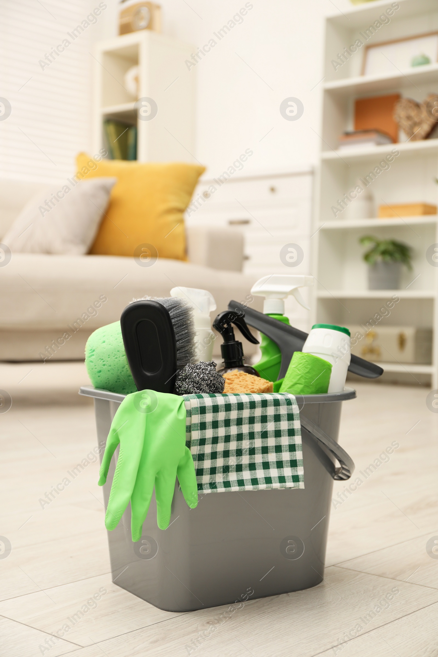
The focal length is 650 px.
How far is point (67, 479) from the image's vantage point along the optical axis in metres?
1.07

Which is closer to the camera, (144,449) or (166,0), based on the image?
(144,449)

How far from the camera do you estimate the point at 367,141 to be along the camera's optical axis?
9.14 feet

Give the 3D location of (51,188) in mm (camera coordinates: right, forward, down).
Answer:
(-558, 2162, -464)

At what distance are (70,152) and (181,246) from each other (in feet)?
6.59

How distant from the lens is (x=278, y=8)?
3236 millimetres

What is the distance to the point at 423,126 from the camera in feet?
8.85

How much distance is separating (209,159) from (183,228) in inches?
60.0

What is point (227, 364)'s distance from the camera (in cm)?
71

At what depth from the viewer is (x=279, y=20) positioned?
3.24 meters

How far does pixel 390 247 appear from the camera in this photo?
274 centimetres

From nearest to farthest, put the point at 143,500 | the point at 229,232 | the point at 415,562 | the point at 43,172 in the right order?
the point at 143,500 → the point at 415,562 → the point at 229,232 → the point at 43,172

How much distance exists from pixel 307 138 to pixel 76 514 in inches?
105

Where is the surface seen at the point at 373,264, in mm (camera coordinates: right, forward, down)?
(666, 2801, -276)

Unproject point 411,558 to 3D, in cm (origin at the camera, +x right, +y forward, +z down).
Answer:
(22, 75, 26)

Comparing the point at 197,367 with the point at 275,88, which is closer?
the point at 197,367

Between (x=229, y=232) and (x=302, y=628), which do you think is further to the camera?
(x=229, y=232)

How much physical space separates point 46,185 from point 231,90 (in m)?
1.55

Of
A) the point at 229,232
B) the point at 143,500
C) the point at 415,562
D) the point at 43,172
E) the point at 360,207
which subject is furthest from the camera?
the point at 43,172

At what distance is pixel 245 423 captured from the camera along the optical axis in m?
0.58

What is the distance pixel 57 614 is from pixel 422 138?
256cm

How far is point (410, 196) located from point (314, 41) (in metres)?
0.92

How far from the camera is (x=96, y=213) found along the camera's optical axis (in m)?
2.08
